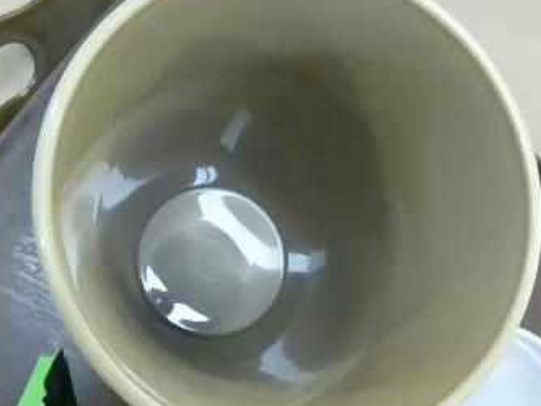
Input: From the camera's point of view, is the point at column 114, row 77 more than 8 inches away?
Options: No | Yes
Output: No
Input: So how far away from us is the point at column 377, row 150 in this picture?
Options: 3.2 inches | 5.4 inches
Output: 5.4 inches
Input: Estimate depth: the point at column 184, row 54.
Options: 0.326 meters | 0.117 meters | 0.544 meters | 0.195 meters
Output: 0.117 meters
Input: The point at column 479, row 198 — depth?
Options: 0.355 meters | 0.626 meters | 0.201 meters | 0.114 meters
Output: 0.114 meters
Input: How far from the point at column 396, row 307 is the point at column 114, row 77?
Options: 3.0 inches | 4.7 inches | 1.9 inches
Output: 3.0 inches
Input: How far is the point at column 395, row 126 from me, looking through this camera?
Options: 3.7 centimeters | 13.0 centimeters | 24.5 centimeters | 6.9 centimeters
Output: 13.0 centimeters
